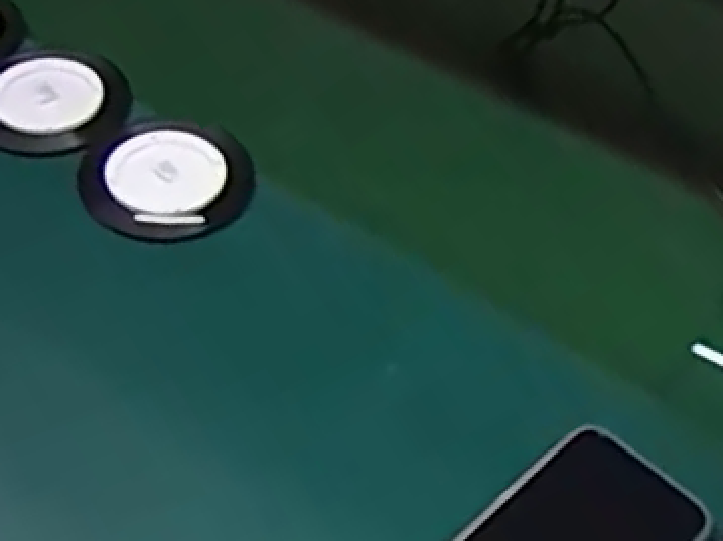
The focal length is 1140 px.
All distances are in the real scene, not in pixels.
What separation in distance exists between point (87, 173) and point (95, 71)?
103mm

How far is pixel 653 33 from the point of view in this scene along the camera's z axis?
74.0 centimetres

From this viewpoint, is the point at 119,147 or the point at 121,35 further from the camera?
the point at 121,35

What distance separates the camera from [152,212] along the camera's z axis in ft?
2.12

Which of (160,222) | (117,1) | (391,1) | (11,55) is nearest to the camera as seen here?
(160,222)

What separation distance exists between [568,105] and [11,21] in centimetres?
39.3

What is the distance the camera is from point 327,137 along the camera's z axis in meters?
0.65

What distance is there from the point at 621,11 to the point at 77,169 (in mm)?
351

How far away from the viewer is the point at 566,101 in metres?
0.82

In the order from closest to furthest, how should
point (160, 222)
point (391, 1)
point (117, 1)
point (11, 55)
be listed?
point (160, 222) < point (11, 55) < point (117, 1) < point (391, 1)

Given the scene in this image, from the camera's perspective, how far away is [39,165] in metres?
0.67

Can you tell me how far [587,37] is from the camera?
0.78 metres

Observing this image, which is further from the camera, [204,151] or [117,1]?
[117,1]

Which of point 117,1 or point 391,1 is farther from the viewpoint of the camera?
point 391,1

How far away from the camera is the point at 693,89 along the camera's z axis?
29.92 inches

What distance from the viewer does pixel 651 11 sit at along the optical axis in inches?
28.87

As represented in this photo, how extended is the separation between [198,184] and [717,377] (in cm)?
30.3

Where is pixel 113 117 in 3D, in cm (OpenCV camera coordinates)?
(-15.3, -9.5, 69.3)

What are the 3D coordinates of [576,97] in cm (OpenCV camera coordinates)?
(15.1, -12.3, 82.0)

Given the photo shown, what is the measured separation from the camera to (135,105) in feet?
2.28

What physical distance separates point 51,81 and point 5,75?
3.0cm

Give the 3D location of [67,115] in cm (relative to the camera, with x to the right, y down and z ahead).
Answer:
(-18.2, -9.6, 69.1)

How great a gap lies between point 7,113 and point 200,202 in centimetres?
14.4
